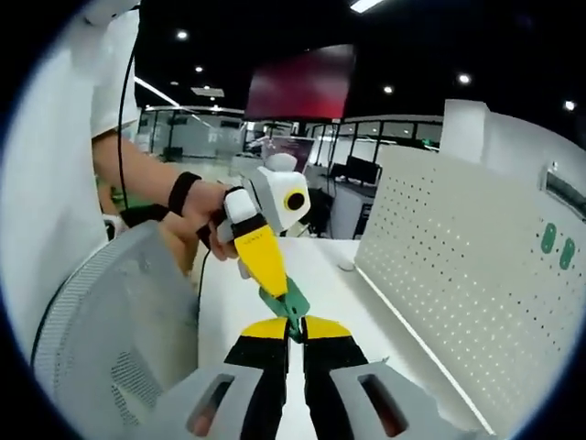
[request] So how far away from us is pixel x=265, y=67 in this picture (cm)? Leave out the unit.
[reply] 71.9
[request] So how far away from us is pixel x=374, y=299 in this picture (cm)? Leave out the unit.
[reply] 43.5
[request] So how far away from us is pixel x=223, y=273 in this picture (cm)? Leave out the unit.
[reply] 41.7
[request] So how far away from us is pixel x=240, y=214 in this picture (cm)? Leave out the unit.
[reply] 14.1
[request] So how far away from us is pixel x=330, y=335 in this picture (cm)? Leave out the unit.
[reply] 8.2
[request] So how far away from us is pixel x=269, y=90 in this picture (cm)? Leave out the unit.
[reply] 72.9
